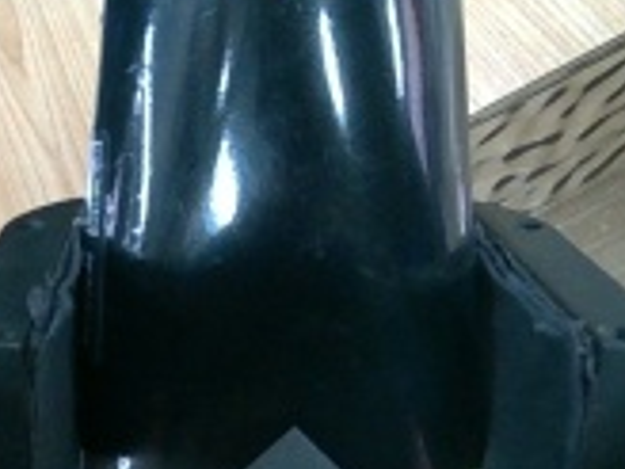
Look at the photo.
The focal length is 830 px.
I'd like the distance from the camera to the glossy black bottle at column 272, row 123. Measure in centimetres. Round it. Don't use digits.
eight centimetres
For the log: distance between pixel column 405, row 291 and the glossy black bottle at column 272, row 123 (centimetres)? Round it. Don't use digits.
two centimetres
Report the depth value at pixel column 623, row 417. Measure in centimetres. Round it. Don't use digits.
eight centimetres
